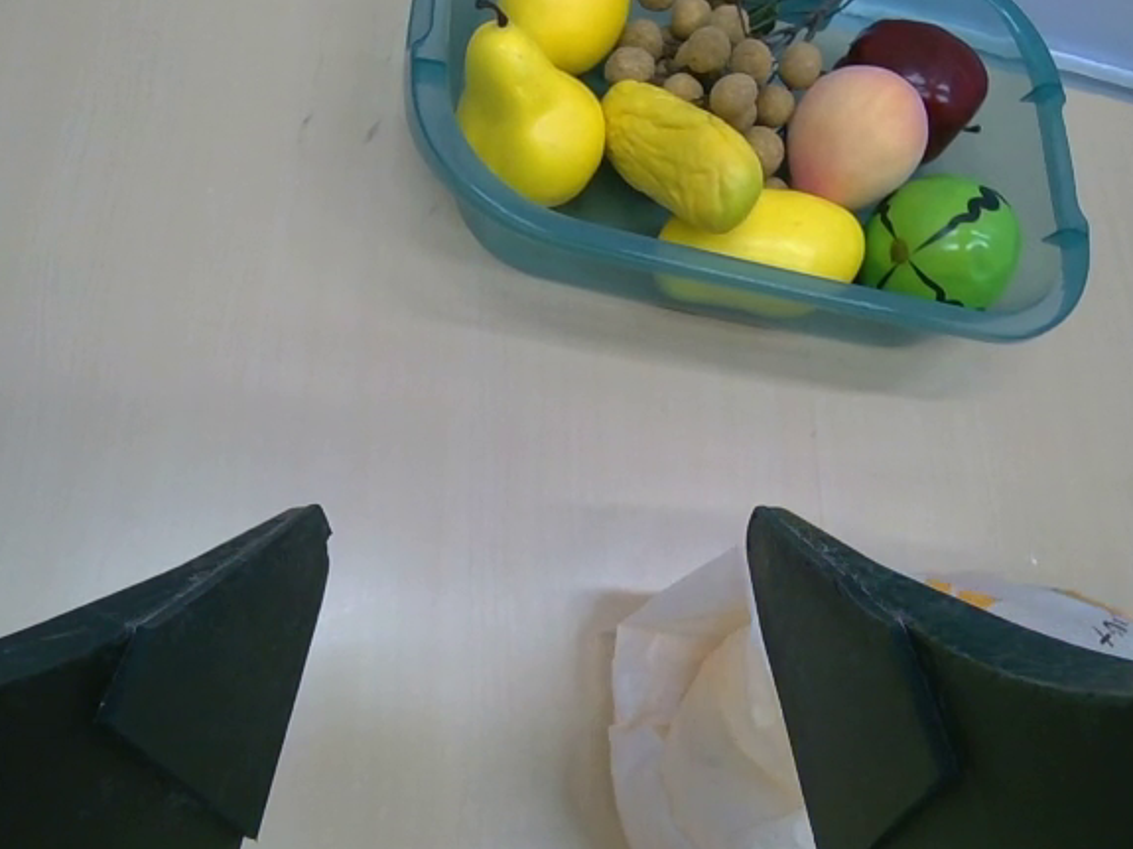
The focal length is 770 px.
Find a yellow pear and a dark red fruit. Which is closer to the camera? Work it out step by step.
Yellow pear: at (529, 119), depth ≈ 35.2 cm
Dark red fruit: at (940, 65), depth ≈ 42.1 cm
Compare the depths: 35.2 < 42.1
Closer to the camera: yellow pear
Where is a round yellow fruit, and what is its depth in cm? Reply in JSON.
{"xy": [800, 233], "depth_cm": 38.2}
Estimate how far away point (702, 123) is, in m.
0.350
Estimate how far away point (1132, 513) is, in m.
0.467
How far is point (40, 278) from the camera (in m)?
0.337
